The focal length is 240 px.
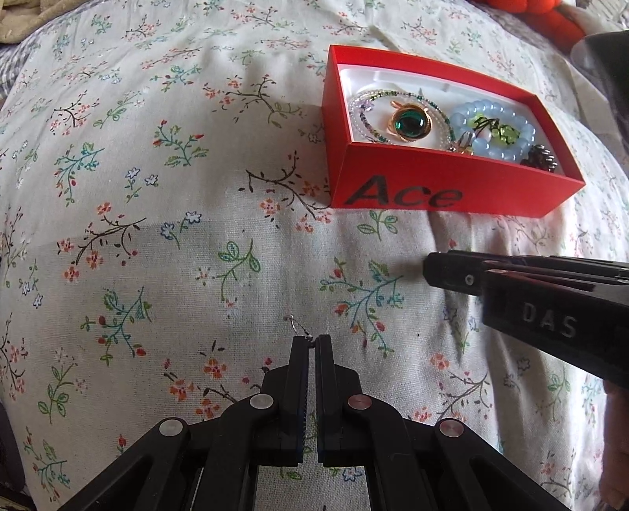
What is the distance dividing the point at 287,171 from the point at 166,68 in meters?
0.172

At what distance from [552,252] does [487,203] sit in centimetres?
7.9

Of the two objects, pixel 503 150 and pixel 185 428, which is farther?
pixel 503 150

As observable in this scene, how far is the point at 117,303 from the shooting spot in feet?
0.409

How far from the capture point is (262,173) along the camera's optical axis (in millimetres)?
164

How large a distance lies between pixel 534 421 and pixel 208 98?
319mm

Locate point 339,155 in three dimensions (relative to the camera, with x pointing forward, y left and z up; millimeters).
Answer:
(138, -12, 55)

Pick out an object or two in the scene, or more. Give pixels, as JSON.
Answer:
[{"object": "thin silver wire earring", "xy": [294, 322]}]

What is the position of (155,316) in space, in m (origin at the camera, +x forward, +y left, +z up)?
(0.127, 0.080, -0.026)

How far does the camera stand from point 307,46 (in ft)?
0.754

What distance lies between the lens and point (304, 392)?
3.33 inches

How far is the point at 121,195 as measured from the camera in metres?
0.146

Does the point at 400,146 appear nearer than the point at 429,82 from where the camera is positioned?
Yes

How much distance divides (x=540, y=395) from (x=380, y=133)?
7.45 inches

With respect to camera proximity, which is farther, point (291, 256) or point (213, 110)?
point (213, 110)

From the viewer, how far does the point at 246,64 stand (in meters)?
0.202

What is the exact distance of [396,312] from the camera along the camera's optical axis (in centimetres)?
15.1

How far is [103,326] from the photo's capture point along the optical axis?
11.9 cm
